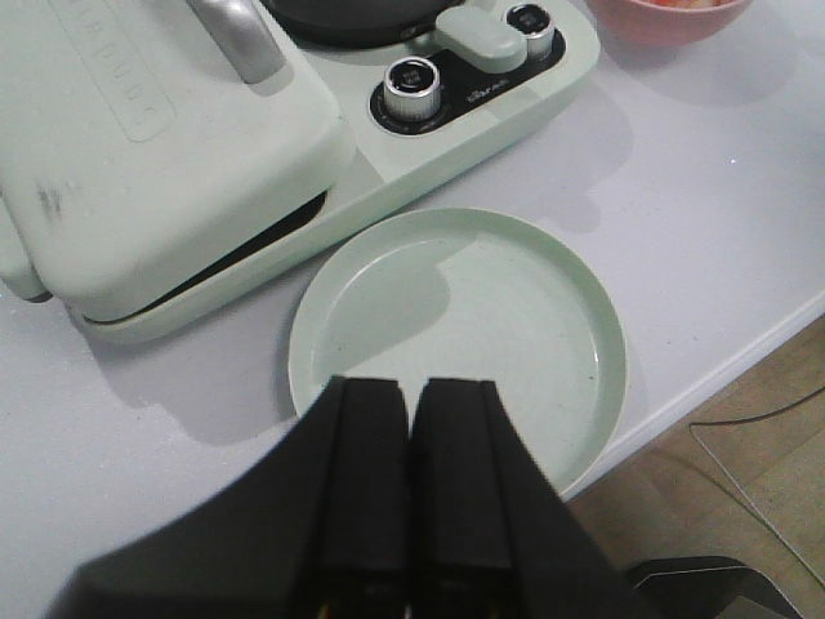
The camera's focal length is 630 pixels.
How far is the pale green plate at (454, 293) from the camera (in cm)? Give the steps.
Real size: about 18.2 cm
Edge pixels: (310, 286), (626, 381)
Apparent size = sqrt((626 - 310)^2 + (381 - 286)^2) = 330 px
Depth = focal length * real size / apparent size = 630 * 18.2 / 330 = 34.7 cm
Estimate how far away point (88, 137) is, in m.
0.310
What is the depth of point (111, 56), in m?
0.327
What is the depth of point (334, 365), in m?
0.356
